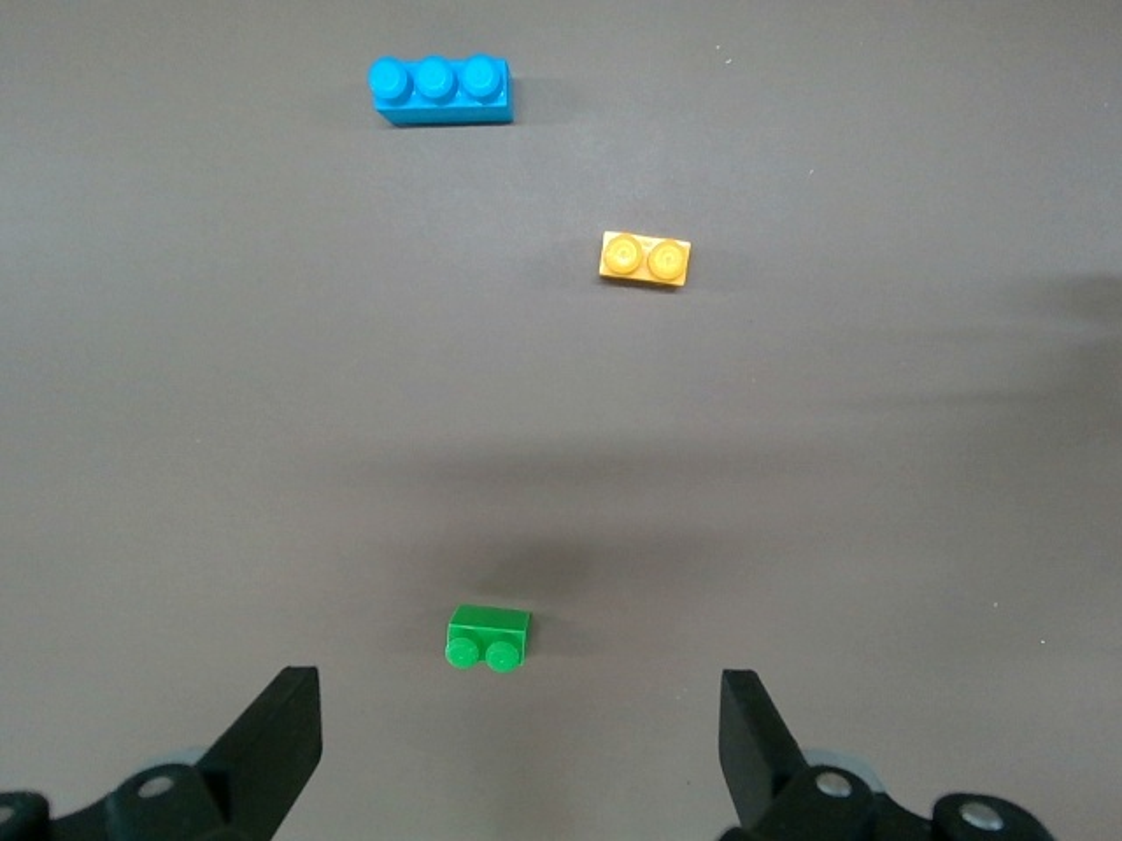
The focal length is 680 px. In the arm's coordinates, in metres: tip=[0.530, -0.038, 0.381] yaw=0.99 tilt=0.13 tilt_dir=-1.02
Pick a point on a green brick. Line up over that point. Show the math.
Green brick: pixel (493, 635)
Where the gripper would land: (580, 406)
Error right in the picture: about -0.071 m
Error up in the picture: about -0.179 m
Picture right, in the arm's axes = (cos(yaw), sin(yaw)) = (cos(0.99), sin(0.99)) = (0.549, 0.836)
Picture up, in the arm's axes = (-sin(yaw), cos(yaw)) = (-0.836, 0.549)
Move = error right * picture right + error up * picture up = -0.071 * (0.549, 0.836) + (-0.179) * (-0.836, 0.549) = (0.111, -0.158) m
Goal = tip + move = (0.530, -0.038) + (0.111, -0.158) = (0.641, -0.196) m
Distance to move = sqrt(0.111^2 + (-0.158)^2) = 0.193 m
Already lined up (within 0.02 m)? 0.193 >= 0.02, so no
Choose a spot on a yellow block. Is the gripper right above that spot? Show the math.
Yellow block: pixel (628, 254)
Where the gripper would land: (580, 406)
Error right in the picture: about 0.038 m
Error up in the picture: about 0.116 m
Picture right, in the arm's axes = (cos(yaw), sin(yaw)) = (cos(0.99), sin(0.99)) = (0.549, 0.836)
Picture up, in the arm's axes = (-sin(yaw), cos(yaw)) = (-0.836, 0.549)
Move = error right * picture right + error up * picture up = 0.038 * (0.549, 0.836) + 0.116 * (-0.836, 0.549) = (-0.076, 0.095) m
Goal = tip + move = (0.530, -0.038) + (-0.076, 0.095) = (0.454, 0.057) m
Distance to move = sqrt((-0.076)^2 + 0.095^2) = 0.122 m
Lined up (within 0.02 m)? 0.122 >= 0.02, so no
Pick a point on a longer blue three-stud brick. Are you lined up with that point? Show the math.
Longer blue three-stud brick: pixel (430, 91)
Where the gripper would land: (580, 406)
Error right in the picture: about -0.097 m
Error up in the picture: about 0.227 m
Picture right, in the arm's axes = (cos(yaw), sin(yaw)) = (cos(0.99), sin(0.99)) = (0.549, 0.836)
Picture up, in the arm's axes = (-sin(yaw), cos(yaw)) = (-0.836, 0.549)
Move = error right * picture right + error up * picture up = -0.097 * (0.549, 0.836) + 0.227 * (-0.836, 0.549) = (-0.243, 0.044) m
Goal = tip + move = (0.530, -0.038) + (-0.243, 0.044) = (0.287, 0.006) m
Distance to move = sqrt((-0.243)^2 + 0.044^2) = 0.247 m
Lined up (within 0.02 m)? 0.247 >= 0.02, so no
